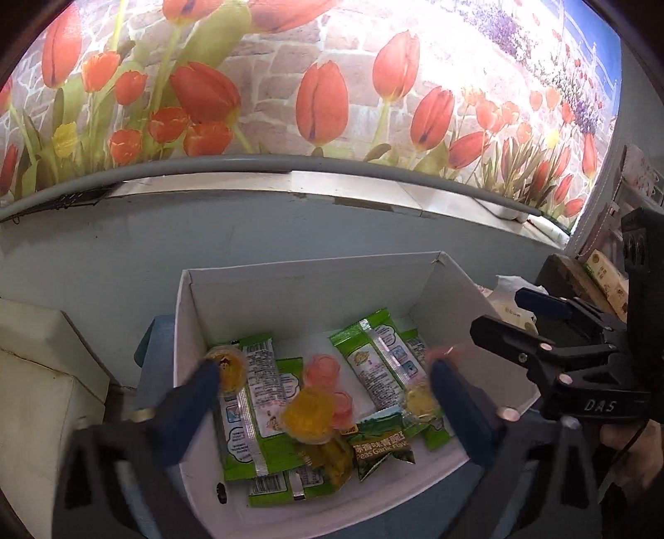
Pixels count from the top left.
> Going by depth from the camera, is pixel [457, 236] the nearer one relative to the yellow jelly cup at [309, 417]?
No.
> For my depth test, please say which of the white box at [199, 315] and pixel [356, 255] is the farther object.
Pixel [356, 255].
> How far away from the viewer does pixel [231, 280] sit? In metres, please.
0.213 m.
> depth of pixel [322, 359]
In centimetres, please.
25.6 cm.
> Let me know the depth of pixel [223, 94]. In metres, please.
0.193 m.
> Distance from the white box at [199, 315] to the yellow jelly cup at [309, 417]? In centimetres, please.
14.0 cm.
